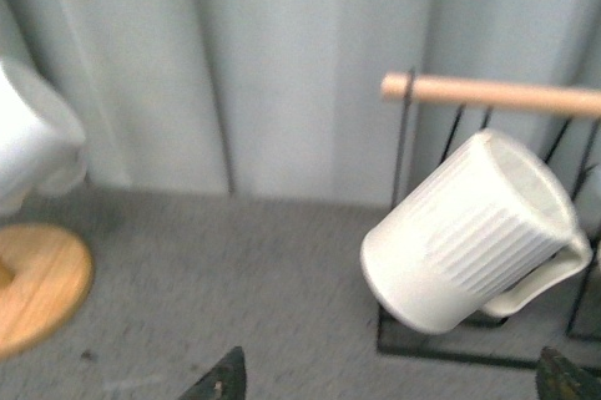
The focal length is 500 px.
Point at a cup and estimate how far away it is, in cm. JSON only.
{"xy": [486, 233], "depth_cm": 24.3}
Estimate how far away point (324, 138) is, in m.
0.416
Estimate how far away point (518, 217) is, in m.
0.232
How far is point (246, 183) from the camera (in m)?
0.475
